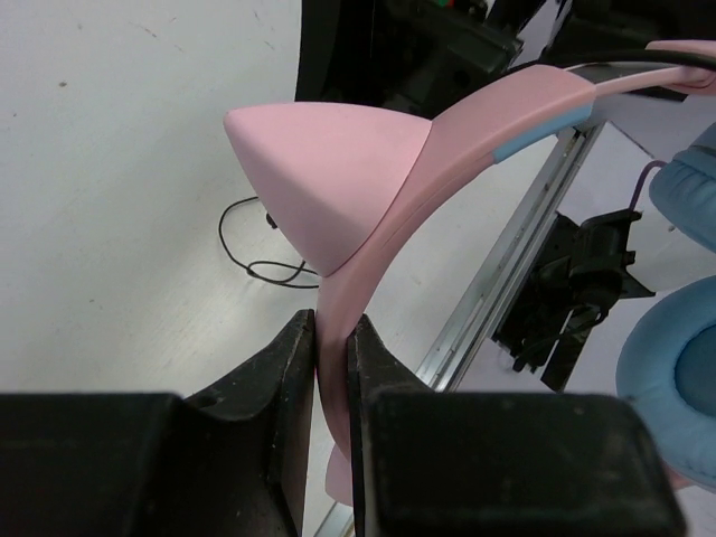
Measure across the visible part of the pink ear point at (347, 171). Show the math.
True span ≈ 3.7 cm
Edges: (280, 104), (386, 210)
Apparent span = √((386 − 280)² + (210 − 104)²) = 150 px
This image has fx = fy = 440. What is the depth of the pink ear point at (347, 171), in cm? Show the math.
Depth = focal length × true span / apparent span = 440 × 3.7 / 150 = 10.9 cm
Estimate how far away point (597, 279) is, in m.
0.428
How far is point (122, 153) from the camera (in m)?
0.448
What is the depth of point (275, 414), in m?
0.071
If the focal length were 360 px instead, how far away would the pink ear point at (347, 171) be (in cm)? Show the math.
Depth = focal length × true span / apparent span = 360 × 3.7 / 150 = 8.9 cm
